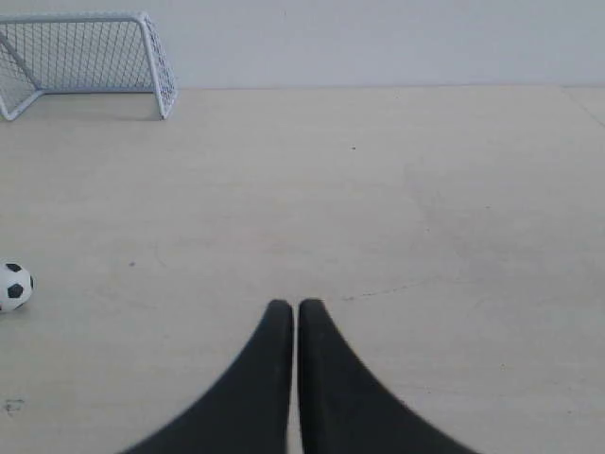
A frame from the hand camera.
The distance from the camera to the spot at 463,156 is 502 mm.
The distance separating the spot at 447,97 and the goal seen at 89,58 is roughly 473 mm.
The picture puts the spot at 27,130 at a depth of 566 mm.
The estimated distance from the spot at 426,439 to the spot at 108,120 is 598 mm.
